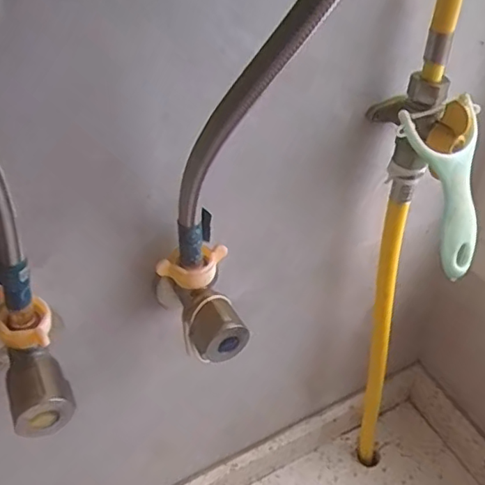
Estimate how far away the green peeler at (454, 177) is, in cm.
36.7
